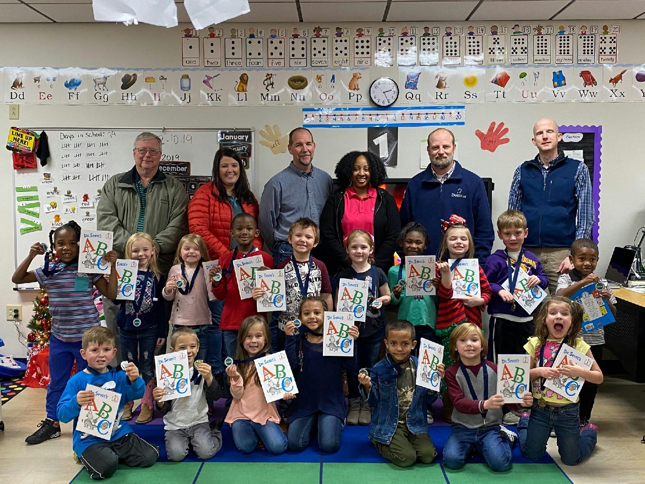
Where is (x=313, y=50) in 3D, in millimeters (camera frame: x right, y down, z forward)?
(-71, -1536, 4703)

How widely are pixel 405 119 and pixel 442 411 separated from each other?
2.27m

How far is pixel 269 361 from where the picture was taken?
3.18 m

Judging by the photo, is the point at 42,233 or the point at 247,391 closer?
the point at 247,391

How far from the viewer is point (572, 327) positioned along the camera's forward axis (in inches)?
121

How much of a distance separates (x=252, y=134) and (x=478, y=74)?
1.88 meters

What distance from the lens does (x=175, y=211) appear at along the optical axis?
412 cm

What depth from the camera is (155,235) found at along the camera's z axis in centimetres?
407

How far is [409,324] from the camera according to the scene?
10.4 feet

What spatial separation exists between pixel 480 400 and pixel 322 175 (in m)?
1.88

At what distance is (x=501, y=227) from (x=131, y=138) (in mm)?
2968

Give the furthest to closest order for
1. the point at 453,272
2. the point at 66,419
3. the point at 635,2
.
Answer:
1. the point at 635,2
2. the point at 453,272
3. the point at 66,419

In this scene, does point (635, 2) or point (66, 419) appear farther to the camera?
point (635, 2)

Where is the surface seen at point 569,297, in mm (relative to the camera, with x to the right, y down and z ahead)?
(1435, 324, 3406)

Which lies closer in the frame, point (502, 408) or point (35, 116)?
point (502, 408)

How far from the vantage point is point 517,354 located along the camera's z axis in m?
3.03

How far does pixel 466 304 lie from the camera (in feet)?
11.8

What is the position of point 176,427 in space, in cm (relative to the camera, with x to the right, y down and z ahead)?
(-79, 100, 318)

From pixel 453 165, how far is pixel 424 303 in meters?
0.96

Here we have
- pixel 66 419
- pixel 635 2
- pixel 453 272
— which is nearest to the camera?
pixel 66 419

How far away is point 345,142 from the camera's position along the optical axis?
475cm

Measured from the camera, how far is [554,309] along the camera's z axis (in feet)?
10.0

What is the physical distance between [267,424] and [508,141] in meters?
2.94
